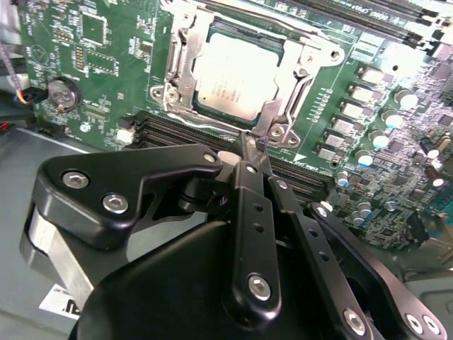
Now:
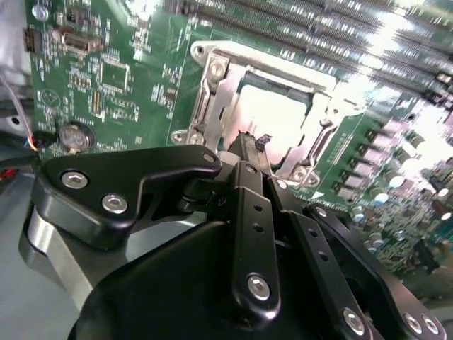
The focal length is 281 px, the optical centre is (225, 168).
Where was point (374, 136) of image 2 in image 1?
[354, 89]
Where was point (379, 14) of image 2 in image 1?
out of view
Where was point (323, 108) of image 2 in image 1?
[296, 57]
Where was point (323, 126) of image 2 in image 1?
[299, 78]
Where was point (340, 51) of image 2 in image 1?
out of view
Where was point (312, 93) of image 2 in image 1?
[283, 41]
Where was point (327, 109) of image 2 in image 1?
[300, 58]
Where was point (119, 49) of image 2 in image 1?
[95, 1]
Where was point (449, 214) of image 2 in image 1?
[441, 180]
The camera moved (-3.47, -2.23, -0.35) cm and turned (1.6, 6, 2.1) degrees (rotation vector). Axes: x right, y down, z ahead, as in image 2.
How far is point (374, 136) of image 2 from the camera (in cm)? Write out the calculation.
In image 1: (354, 89)
Lens distortion: small
With the camera's turn undone = (354, 89) rotated by (-1.6, -6, -2.1) degrees = (316, 96)
Disparity in x = 316 − 374 = -58 px
Pixels from centre = 316 − 225 = 91 px
Depth = (focal length × move right − pixels from centre × move ahead) / disparity = (281 × (-3.47) − 91 × (-0.35)) / (-58) = (-975.07 − (-31.85)) / (-58) = -943.22 / (-58) = 16.3 cm
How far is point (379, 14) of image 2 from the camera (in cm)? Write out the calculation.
In image 1: out of view, so can't triangulate
Estimated depth ≈ 13.3 cm
